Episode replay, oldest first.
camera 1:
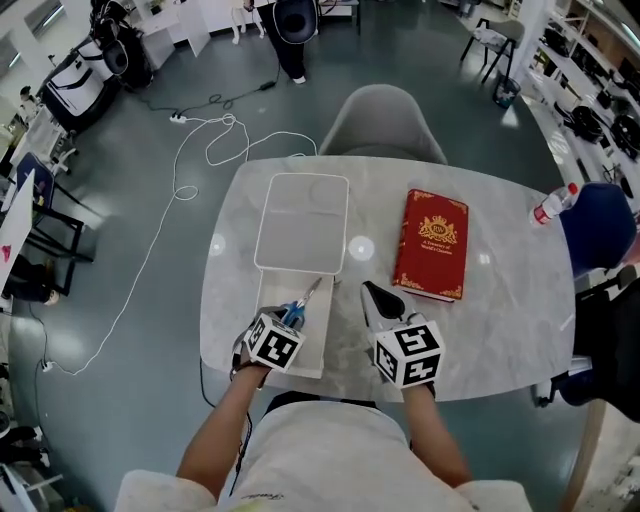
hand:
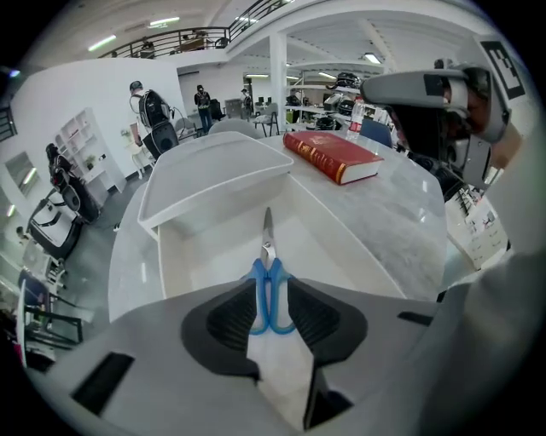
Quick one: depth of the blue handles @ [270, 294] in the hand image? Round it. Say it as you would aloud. twelve centimetres
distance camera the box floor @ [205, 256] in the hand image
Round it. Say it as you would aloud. fifteen centimetres
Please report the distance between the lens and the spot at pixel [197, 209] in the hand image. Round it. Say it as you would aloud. thirteen centimetres
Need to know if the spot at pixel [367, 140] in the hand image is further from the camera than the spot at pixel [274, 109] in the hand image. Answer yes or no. no
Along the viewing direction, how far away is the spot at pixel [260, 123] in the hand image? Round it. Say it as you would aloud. two hundred twenty-one centimetres
